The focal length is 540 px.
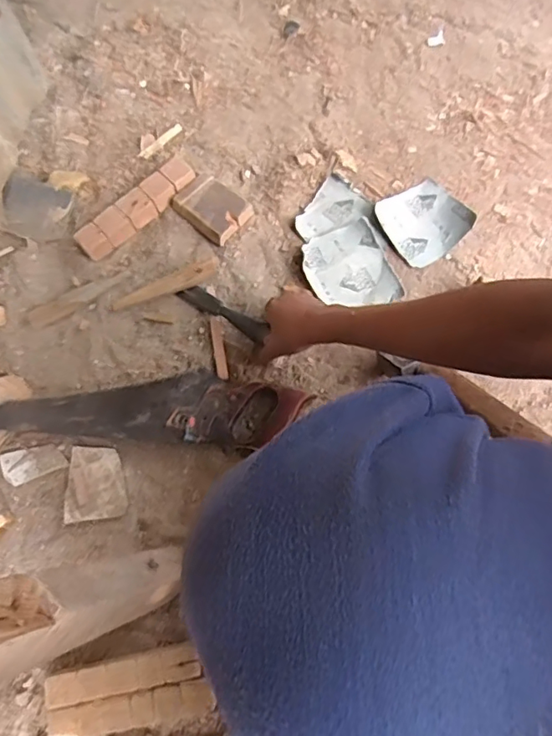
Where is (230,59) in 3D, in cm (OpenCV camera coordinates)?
(-7.4, -49.8, 87.7)

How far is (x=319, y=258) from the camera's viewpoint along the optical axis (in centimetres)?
74.0

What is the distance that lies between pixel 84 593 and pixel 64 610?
0.086 feet

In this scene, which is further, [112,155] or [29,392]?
[112,155]

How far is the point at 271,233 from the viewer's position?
0.77 meters

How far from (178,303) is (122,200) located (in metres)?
0.17

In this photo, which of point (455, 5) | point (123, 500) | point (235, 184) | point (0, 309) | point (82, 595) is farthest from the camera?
point (455, 5)

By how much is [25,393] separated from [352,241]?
470mm

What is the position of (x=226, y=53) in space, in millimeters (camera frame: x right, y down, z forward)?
(-81, -509, 880)

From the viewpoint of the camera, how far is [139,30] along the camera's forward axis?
88.3cm

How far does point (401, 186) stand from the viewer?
2.572ft

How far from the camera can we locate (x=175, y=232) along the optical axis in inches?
29.58

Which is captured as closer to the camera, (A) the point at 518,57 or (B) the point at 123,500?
(B) the point at 123,500

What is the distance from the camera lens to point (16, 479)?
2.100ft

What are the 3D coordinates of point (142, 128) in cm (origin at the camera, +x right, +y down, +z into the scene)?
(-20.2, -36.4, 82.3)

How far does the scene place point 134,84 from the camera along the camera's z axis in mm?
851

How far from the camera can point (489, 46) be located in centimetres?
86.9

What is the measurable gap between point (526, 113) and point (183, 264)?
1.868 ft

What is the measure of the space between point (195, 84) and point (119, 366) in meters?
0.47

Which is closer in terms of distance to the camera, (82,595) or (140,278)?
(82,595)

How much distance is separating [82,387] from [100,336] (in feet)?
0.24

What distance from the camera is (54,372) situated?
69.3 centimetres

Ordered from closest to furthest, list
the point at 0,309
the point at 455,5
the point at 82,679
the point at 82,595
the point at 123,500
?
the point at 82,595
the point at 82,679
the point at 123,500
the point at 0,309
the point at 455,5
